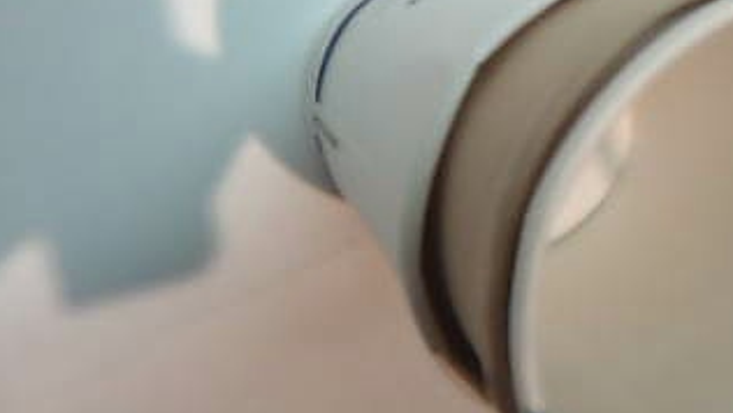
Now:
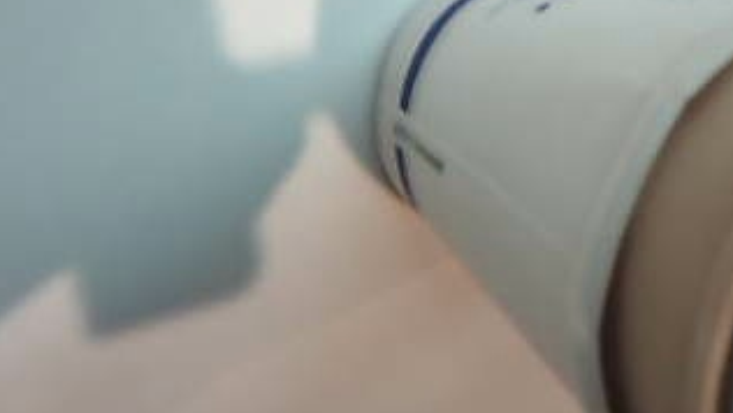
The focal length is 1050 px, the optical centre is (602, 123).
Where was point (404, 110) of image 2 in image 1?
[317, 101]
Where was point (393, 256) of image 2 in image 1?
[324, 239]
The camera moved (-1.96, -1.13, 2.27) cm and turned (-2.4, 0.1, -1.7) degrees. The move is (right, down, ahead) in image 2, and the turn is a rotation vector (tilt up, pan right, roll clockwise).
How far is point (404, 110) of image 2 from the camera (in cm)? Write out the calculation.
In image 1: (317, 101)
Lens distortion: small
Corrected for the turn = (317, 101) rotated by (2.4, -0.1, 1.7) degrees = (316, 48)
Disparity in x = 316 - 404 = -88 px
Pixels from centre = 316 - 602 = -286 px
Depth = (focal length * move right - pixels from centre * move ahead) / disparity = (1050 * (-1.96) - (-286) * 2.27) / (-88) = (-2058 - (-649.22)) / (-88) = -1408.78 / (-88) = 16.0 cm
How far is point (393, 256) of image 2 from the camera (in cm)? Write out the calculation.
In image 1: (324, 239)
Lens distortion: small
Corrected for the turn = (324, 239) rotated by (2.4, -0.1, 1.7) degrees = (320, 186)
Disparity in x = 320 - 393 = -73 px
Pixels from centre = 320 - 602 = -282 px
Depth = (focal length * move right - pixels from centre * move ahead) / disparity = (1050 * (-1.96) - (-282) * 2.27) / (-73) = (-2058 - (-640.14)) / (-73) = -1417.86 / (-73) = 19.4 cm
